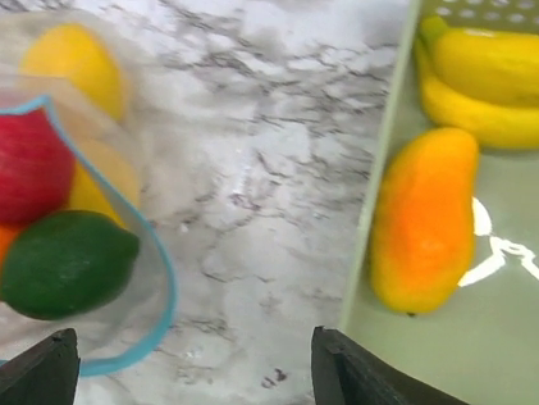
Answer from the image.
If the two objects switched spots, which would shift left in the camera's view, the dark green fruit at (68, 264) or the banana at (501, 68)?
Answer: the banana
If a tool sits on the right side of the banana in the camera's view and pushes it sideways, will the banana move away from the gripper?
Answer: no
